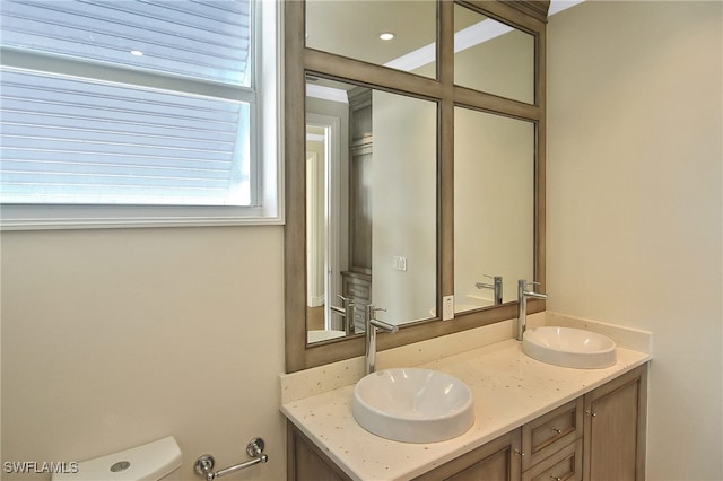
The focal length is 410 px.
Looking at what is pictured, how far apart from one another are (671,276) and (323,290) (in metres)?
1.57

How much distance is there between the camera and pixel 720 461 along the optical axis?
1.75 meters

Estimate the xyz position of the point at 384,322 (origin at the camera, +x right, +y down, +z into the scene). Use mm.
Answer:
(95, 337, 1694)

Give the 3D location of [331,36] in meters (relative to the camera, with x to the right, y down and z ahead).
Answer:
(-0.12, -0.80, 1.61)

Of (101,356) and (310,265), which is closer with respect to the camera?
(101,356)

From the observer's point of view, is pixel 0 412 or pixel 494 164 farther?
pixel 494 164

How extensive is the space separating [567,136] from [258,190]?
1.71 meters

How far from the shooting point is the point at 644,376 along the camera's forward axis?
76.9 inches

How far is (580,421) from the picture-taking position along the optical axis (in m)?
1.67

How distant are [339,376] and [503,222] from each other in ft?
4.05

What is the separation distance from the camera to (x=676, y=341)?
6.12 ft

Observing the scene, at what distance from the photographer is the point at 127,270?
121 cm

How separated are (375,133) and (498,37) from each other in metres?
0.95

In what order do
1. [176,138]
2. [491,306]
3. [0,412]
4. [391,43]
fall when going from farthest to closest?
1. [491,306]
2. [391,43]
3. [176,138]
4. [0,412]

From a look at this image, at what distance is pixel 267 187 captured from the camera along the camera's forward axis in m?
1.51

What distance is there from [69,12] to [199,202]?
65 centimetres

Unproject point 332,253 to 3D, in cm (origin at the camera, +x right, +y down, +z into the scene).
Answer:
(-12, 5, 167)

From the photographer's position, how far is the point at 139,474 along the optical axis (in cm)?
111

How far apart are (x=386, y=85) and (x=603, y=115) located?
3.82 feet

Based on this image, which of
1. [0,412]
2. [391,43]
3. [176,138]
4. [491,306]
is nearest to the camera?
[0,412]

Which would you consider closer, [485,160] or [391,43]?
[391,43]

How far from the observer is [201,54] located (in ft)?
4.71

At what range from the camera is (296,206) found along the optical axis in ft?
4.91
